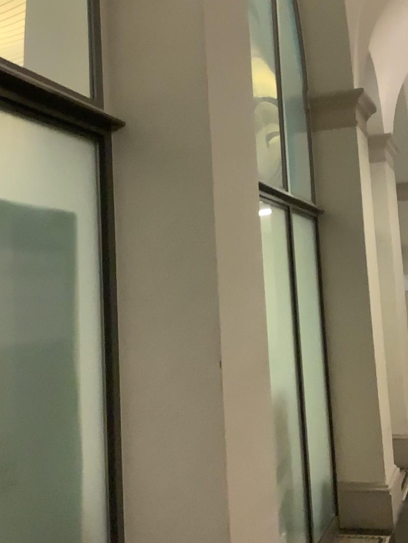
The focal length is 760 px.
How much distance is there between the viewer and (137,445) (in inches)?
92.6

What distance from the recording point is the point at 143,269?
2.34m

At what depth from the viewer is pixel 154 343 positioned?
233cm

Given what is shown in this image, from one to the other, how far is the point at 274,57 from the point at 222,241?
8.51 ft

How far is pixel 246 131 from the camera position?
8.00 ft

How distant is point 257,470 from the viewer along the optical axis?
101 inches

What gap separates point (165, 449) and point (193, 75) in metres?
1.14

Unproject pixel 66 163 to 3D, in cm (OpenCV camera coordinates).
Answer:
(-40, -31, 220)

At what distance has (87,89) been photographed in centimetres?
237

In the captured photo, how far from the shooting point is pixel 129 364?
7.74 feet

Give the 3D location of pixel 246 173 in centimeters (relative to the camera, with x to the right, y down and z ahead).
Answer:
(14, -32, 249)

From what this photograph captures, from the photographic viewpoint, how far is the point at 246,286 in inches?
99.6

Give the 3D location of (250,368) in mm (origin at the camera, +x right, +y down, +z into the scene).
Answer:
(156, 321, 2565)

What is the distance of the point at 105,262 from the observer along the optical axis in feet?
7.77
